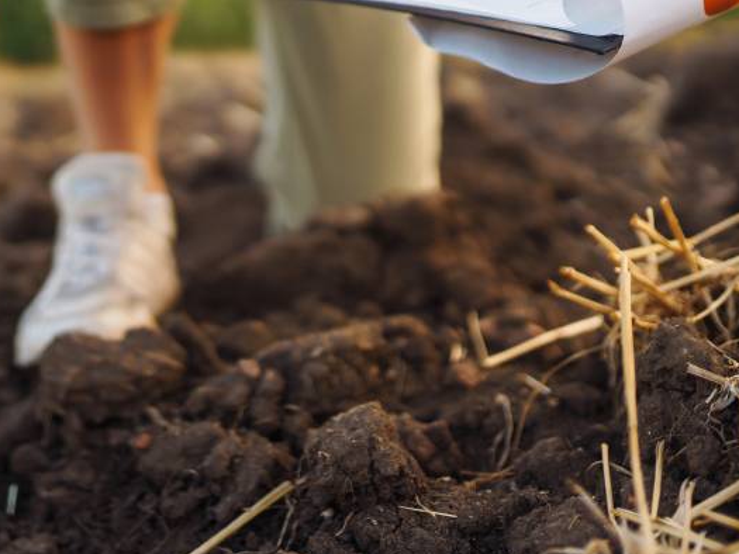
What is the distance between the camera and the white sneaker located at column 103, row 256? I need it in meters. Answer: Around 1.239m.
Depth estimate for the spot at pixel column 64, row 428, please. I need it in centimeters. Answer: 108.5cm from the camera.
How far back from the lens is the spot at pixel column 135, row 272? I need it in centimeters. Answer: It's 124.5cm away.
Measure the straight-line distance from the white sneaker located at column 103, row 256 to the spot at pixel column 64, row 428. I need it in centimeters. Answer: Straight line: 17.9cm.
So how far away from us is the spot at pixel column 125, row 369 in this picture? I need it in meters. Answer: Close to 1.087m.
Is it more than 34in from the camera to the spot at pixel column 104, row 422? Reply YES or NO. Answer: YES
